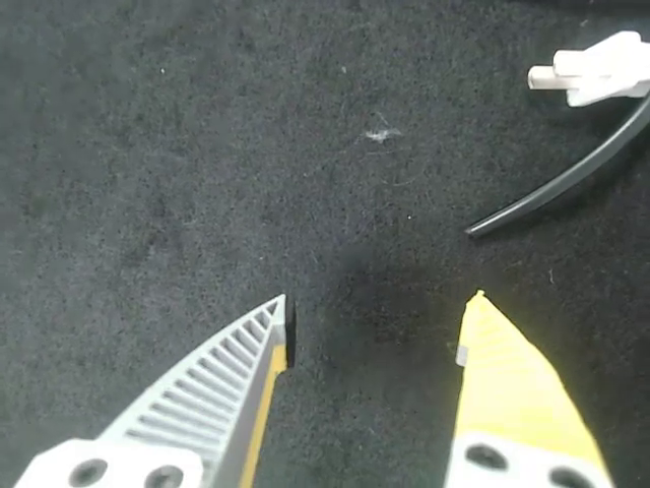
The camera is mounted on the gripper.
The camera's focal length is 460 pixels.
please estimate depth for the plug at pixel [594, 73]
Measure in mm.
120 millimetres from the camera.
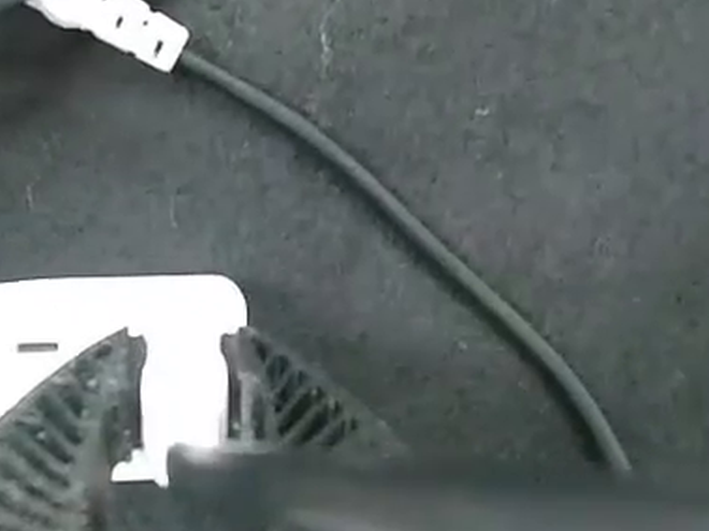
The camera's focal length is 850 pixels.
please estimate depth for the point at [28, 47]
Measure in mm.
133 millimetres from the camera.
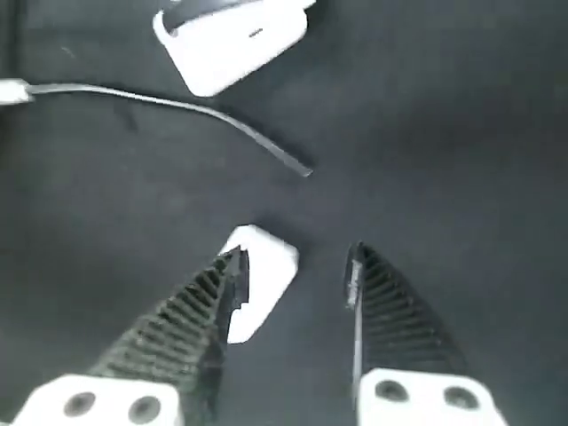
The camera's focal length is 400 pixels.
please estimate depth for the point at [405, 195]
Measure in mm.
180 millimetres from the camera.
